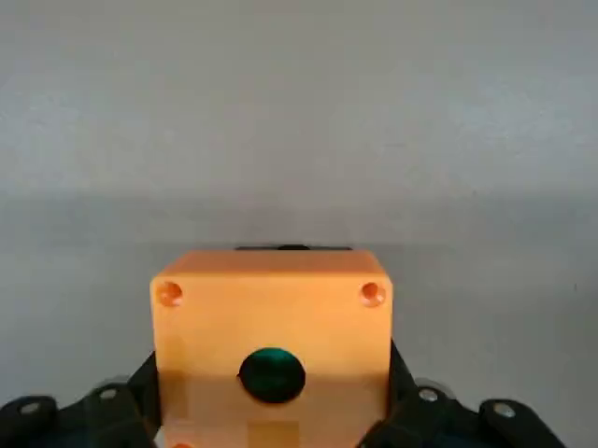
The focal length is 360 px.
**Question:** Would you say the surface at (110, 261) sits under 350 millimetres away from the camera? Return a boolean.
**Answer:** True

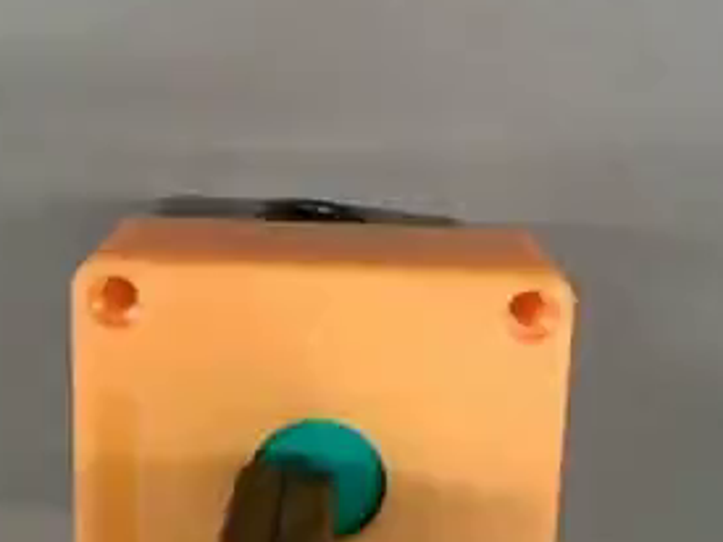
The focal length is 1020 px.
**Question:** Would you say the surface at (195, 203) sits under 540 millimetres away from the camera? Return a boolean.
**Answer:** True

